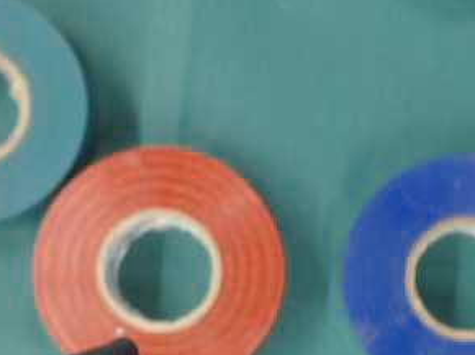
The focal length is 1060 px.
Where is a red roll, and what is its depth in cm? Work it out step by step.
Position in the image: (158, 187)
Opposite edges: (49, 209), (272, 323)
Size in pixels = √((272 - 49)² + (323 - 209)²) = 250 px
Actual size ≈ 7.3 cm
Distance from the camera = focal length × actual size / size in pixels = 1060 × 7.3 / 250 = 31.0 cm
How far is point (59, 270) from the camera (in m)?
0.309
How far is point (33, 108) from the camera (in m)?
0.311
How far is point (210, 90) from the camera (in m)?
0.327
